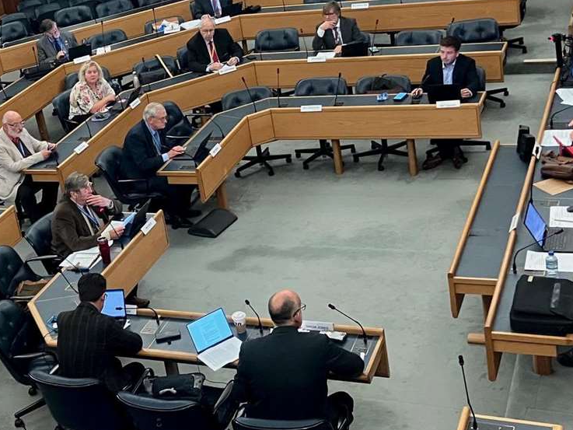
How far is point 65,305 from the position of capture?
627cm

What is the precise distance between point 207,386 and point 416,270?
2.27 metres

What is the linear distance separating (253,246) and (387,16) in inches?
181

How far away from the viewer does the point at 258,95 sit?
941 cm

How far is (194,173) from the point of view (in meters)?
8.06

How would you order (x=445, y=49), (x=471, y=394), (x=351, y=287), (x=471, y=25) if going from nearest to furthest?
(x=471, y=394), (x=351, y=287), (x=445, y=49), (x=471, y=25)

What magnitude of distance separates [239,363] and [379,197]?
3.94m

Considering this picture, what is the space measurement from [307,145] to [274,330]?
525 cm

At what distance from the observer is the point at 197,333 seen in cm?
570

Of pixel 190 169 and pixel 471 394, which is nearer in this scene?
pixel 471 394

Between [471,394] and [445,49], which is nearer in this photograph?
[471,394]

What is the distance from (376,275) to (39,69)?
5.53m

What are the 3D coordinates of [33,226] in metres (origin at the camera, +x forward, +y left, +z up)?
(7.20, 1.92, -0.09)

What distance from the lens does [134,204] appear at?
8437 mm

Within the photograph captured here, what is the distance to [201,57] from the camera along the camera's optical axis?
33.7 ft

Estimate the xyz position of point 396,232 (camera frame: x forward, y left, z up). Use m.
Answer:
(7.88, -0.87, -0.14)

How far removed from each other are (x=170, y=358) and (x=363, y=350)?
1.13 metres

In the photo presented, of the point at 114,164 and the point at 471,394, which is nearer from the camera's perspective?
the point at 471,394

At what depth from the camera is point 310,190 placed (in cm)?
890

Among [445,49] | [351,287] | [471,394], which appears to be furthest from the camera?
[445,49]

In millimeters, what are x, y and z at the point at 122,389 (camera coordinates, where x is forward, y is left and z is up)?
(5456, 927, -982)

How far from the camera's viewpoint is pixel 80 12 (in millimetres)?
13359

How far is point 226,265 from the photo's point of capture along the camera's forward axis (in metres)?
7.78
